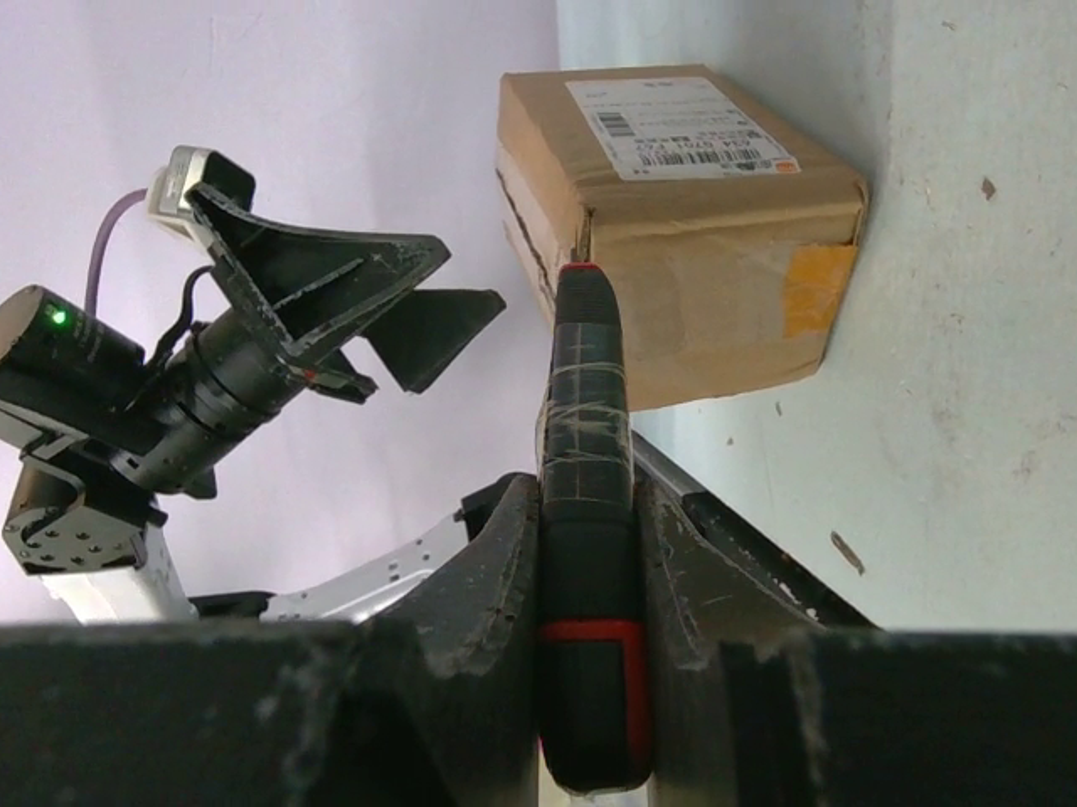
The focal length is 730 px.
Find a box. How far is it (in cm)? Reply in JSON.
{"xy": [667, 184], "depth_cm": 27.9}
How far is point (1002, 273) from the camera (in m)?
0.235
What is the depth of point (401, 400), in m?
0.832
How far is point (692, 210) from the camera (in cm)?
27.7
